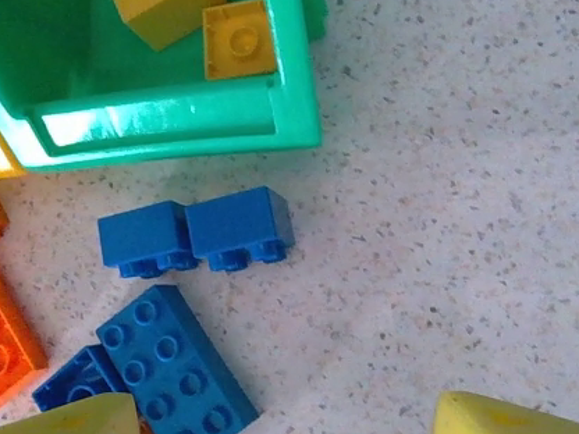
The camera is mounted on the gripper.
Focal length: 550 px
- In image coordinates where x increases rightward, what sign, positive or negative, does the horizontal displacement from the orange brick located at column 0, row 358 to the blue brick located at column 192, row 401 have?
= positive
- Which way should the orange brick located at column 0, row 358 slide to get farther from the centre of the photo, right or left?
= left
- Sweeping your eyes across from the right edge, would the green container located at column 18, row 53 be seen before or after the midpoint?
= after
